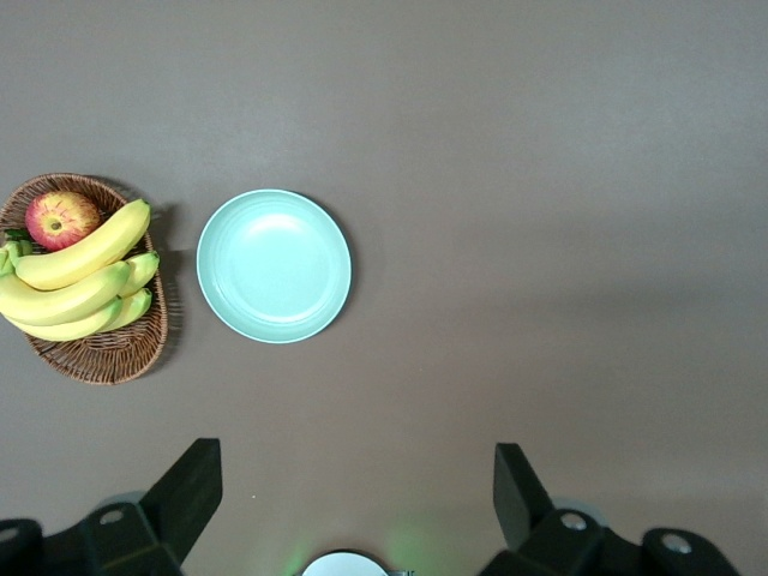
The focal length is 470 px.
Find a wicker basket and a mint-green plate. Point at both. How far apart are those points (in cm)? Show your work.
Wicker basket: at (108, 354), depth ≈ 64.2 cm
Mint-green plate: at (274, 265), depth ≈ 61.0 cm
Offset across the image ≈ 26.8 cm
Depth offset = 64.2 − 61.0 = 3.2 cm
Straight-line distance = √(offset across the image² + depth offset²) = √(26.8² + 3.2²) = 27.0 cm
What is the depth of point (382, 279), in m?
0.612
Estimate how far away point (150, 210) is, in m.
0.557
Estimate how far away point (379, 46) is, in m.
0.547
